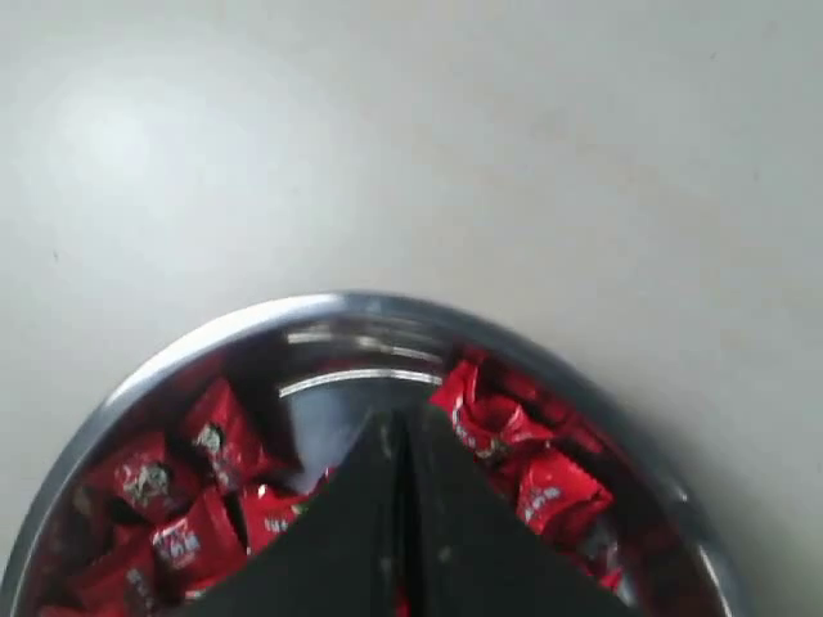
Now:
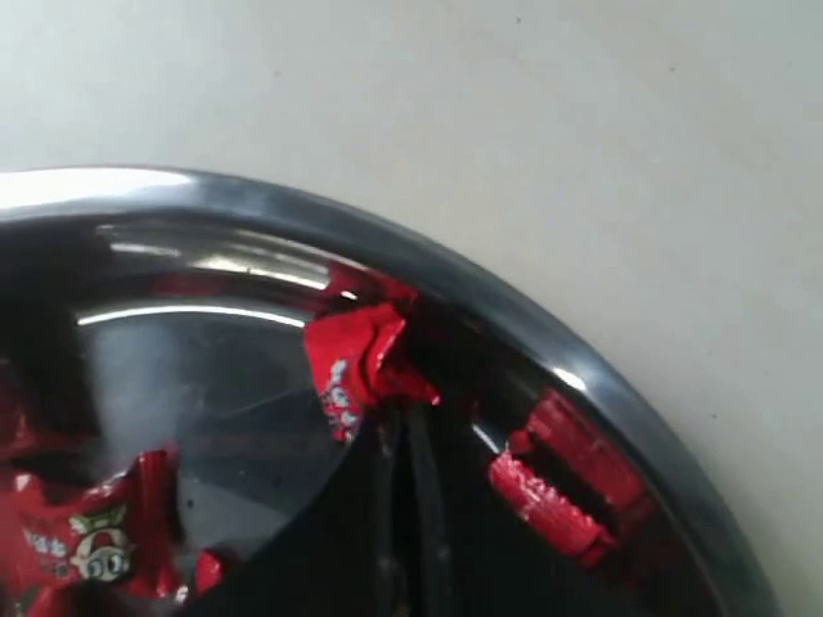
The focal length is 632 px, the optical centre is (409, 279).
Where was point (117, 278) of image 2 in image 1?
[304, 367]
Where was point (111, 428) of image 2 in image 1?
[307, 459]
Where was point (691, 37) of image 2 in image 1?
[637, 172]
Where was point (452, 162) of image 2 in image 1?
[492, 273]
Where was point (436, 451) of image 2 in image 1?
on the gripper
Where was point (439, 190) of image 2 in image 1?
[486, 291]
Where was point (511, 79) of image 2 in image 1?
[523, 216]
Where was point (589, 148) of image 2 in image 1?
[580, 251]
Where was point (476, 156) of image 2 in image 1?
[507, 267]
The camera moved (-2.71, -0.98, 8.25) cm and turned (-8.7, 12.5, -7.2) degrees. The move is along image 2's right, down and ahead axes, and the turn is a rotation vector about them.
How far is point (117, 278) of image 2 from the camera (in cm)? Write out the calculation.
Match in image 1: (304, 367)
Lens distortion: small
Without the rotation = (304, 367) rotated by (8.7, -12.5, 7.2) degrees = (151, 249)
Shift in x = 151 - 117 = 34 px
Pixels from centre = 151 - 409 = -258 px
Depth = (focal length * move right - pixels from centre * move ahead) / shift = (632 * (-2.71) - (-258) * 8.25) / 34 = (-1712.72 - (-2128.5)) / 34 = 415.78 / 34 = 12.2 cm
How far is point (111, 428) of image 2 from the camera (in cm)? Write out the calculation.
Match in image 1: (307, 459)
Lens distortion: small
Without the rotation = (307, 459) rotated by (8.7, -12.5, 7.2) degrees = (146, 343)
Shift in y = 343 - 428 = -85 px
Pixels from centre = 343 - 279 = 64 px
Depth = (focal length * move down - pixels from centre * move ahead) / shift = (632 * (-0.98) - 64 * 8.25) / (-85) = (-619.36 - 528) / (-85) = -1147.36 / (-85) = 13.5 cm
